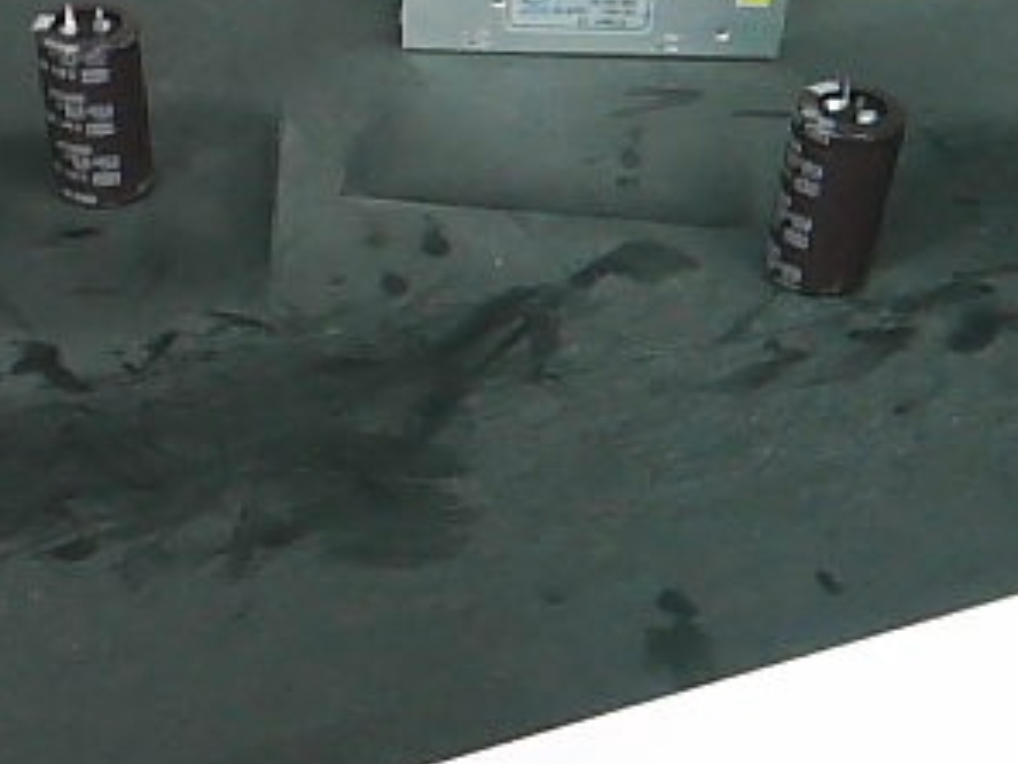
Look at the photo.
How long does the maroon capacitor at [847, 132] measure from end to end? approximately 5.4 centimetres
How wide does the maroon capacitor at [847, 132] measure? approximately 2.9 centimetres
